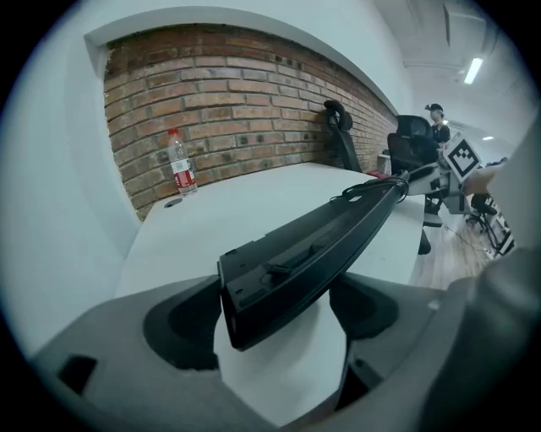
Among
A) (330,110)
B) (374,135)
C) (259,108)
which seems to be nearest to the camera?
(259,108)

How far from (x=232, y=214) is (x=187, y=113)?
0.42 meters

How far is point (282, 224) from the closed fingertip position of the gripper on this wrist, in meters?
0.12

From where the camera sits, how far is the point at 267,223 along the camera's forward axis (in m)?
0.23

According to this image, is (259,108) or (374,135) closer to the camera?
(259,108)

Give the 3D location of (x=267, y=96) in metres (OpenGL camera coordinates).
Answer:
(-0.025, 0.522, -0.448)

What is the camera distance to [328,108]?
0.55 meters

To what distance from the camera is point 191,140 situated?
15.11 inches

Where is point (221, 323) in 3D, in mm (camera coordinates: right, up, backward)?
(-51, -107, -97)

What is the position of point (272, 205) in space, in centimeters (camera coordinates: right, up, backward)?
(-0.1, 2.0, -29.1)

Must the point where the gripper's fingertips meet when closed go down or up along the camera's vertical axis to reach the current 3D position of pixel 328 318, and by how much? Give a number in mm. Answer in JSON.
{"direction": "down", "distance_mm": 46}

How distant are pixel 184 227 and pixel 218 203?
0.11m

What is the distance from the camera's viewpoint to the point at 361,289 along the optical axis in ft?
0.24

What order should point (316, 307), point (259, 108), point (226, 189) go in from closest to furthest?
point (316, 307) → point (226, 189) → point (259, 108)

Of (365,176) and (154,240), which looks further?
(365,176)

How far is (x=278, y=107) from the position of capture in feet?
1.62

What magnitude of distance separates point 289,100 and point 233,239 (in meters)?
0.69

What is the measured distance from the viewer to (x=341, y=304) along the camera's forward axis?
0.306 ft

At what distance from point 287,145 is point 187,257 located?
641 millimetres

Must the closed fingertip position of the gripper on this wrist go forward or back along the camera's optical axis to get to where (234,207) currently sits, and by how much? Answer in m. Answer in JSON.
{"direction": "forward", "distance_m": 0.184}

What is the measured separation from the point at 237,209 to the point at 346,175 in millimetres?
432

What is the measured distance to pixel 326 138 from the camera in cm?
73.0

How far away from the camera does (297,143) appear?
63.1 cm

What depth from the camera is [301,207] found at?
0.28 m

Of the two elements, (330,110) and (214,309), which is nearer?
(214,309)

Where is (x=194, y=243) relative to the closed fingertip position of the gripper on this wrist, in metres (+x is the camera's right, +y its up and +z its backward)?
(-0.142, 0.003, -0.087)

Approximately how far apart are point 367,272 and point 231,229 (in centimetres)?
22.1
